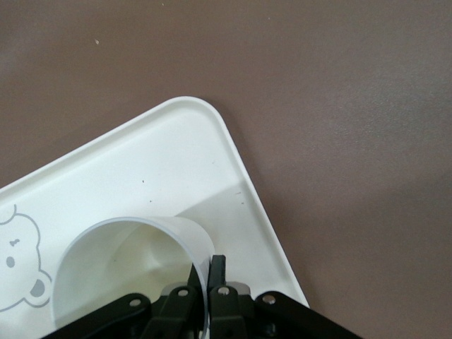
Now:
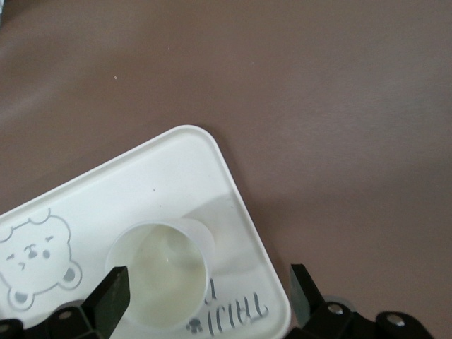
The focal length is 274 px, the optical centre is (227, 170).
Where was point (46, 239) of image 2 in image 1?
[11, 243]
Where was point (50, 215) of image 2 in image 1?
[16, 213]
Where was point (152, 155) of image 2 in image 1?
[141, 136]
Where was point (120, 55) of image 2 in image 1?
[103, 14]
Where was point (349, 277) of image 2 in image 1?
[400, 298]
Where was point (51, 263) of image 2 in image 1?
[17, 273]
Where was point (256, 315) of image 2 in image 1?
out of view
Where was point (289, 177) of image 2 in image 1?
[317, 164]
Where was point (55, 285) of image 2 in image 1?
[20, 301]
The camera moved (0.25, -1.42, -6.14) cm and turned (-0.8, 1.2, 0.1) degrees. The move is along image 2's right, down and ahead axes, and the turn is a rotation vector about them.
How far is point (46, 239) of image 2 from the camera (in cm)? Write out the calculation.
Same point in image 1: (11, 243)
Lens distortion: small
Corrected for the turn = (11, 243) rotated by (0.8, -1.2, -0.1) degrees = (2, 241)
Disparity in x = 2 − 46 = -44 px
Pixels from centre = 2 − 227 = -225 px
Depth = (focal length × move right − pixels from centre × move ahead) / disparity = (274 × 0.25 − (-225) × (-6.14)) / (-44) = (68.5 − 1381.5) / (-44) = -1313 / (-44) = 29.8 cm
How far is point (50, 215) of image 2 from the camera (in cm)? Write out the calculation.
Same point in image 1: (16, 213)
Lens distortion: small
Corrected for the turn = (16, 213) rotated by (0.8, -1.2, -0.1) degrees = (7, 210)
Disparity in x = 7 − 50 = -43 px
Pixels from centre = 7 − 227 = -220 px
Depth = (focal length × move right − pixels from centre × move ahead) / disparity = (274 × 0.25 − (-220) × (-6.14)) / (-43) = (68.5 − 1350.8) / (-43) = -1282.3 / (-43) = 29.8 cm
